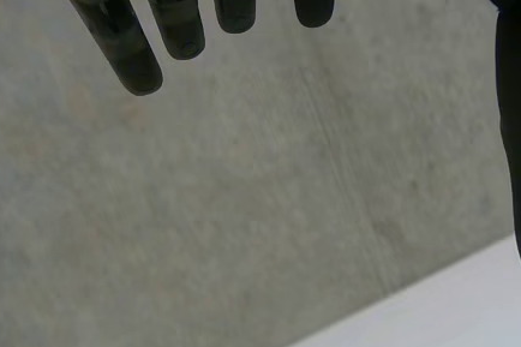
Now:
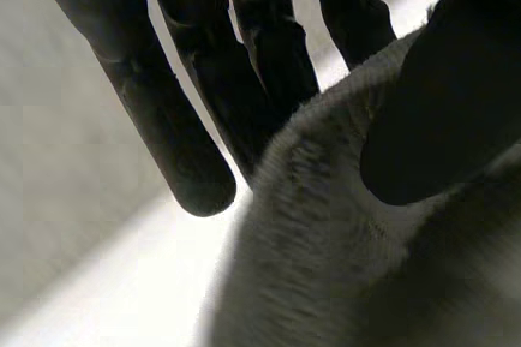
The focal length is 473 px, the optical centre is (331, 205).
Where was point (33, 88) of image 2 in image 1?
[219, 250]
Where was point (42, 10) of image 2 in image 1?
[244, 200]
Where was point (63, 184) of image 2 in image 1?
[213, 319]
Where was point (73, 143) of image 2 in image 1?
[231, 293]
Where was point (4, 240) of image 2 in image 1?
out of view
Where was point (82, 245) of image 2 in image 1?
out of view
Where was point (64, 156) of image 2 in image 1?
[221, 300]
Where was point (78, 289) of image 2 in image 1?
out of view
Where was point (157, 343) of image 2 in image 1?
out of view
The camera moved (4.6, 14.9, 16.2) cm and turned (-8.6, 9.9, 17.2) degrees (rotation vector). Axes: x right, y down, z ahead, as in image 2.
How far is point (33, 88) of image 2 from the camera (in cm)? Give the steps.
In image 1: (219, 250)
Lens distortion: small
Without the rotation = (219, 250) rotated by (8.6, -9.9, -17.2) degrees = (139, 225)
Shift in y = 225 - 88 = 137 px
Pixels from centre = 225 - 205 = 20 px
Depth = (focal length * move down - pixels from centre * move ahead) / shift = (473 * 14.9 - 20 * 16.2) / 137 = (7047.7 - 324) / 137 = 6723.7 / 137 = 49.1 cm
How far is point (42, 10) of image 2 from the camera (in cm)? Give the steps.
In image 1: (244, 200)
Lens distortion: small
Without the rotation = (244, 200) rotated by (8.6, -9.9, -17.2) degrees = (147, 168)
Shift in y = 168 - 10 = 158 px
Pixels from centre = 168 - 205 = -37 px
Depth = (focal length * move down - pixels from centre * move ahead) / shift = (473 * 14.9 - (-37) * 16.2) / 158 = (7047.7 - (-599.4)) / 158 = 7647.1 / 158 = 48.4 cm
